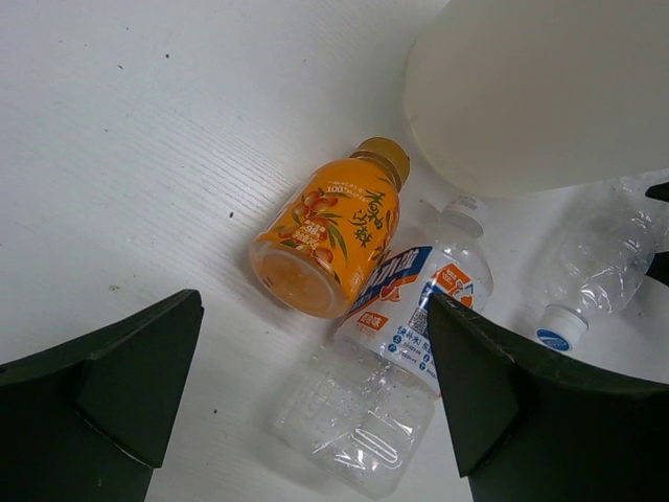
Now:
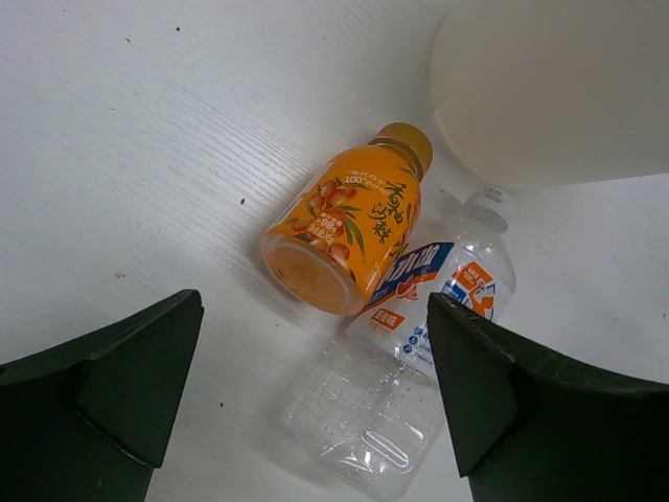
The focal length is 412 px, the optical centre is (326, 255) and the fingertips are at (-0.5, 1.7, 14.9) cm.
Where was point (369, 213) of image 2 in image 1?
[350, 219]
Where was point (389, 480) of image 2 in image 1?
[379, 475]
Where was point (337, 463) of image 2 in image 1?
[328, 461]
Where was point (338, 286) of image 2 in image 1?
[323, 289]
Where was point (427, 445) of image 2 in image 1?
[415, 440]
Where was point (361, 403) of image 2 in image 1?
[349, 401]
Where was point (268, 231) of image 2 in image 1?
[256, 240]
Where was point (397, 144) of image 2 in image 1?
[376, 157]
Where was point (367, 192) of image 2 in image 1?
[348, 201]
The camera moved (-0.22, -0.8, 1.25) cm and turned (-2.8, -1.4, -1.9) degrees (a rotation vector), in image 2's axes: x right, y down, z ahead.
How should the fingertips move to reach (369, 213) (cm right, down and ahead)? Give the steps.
Same point in image 1: (350, 219)
Lens distortion: small
With the camera's turn undone = (350, 219) rotated by (2.8, 1.4, 1.9) degrees = (362, 200)
Shift in y = 200 - 213 = -13 px
Pixels from centre = 200 - 255 = -55 px
Depth = (focal length × move down - pixels from centre × move ahead) / shift = (412 × (-0.8) - (-55) × 1.25) / (-13) = (-329.6 - (-68.75)) / (-13) = -260.85 / (-13) = 20.1 cm
Right of the camera = (x - centre x) × depth / focal length = (369 - 326) × 20.1 / 412 = 2.1 cm
Down from the camera = (y - centre y) × depth / focal length = (213 - 255) × 20.1 / 412 = -2.0 cm
From the fingertips = (right, down, depth) - fingertips = (2.1, -2.0, 20.1) - (-0.5, 1.7, 14.9) = (2.6, -3.7, 5.2) cm
Between the fingers? no
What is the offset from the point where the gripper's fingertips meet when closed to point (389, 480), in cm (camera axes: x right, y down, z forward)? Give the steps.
Same point in image 1: (379, 475)
Lens distortion: small
With the camera's turn undone = (379, 475) rotated by (2.8, 1.4, 1.9) degrees = (381, 452)
Shift in y = 452 - 480 = -28 px
Pixels from centre = 452 - 255 = 197 px
Depth = (focal length × move down - pixels from centre × move ahead) / shift = (412 × (-0.8) - 197 × 1.25) / (-28) = (-329.6 - 246.25) / (-28) = -575.85 / (-28) = 20.6 cm
Right of the camera ≈ 3.2 cm
Down from the camera ≈ 11.4 cm
From the fingertips = (right, down, depth) - fingertips = (3.2, 11.4, 20.6) - (-0.5, 1.7, 14.9) = (3.7, 9.7, 5.7) cm
Between the fingers? no
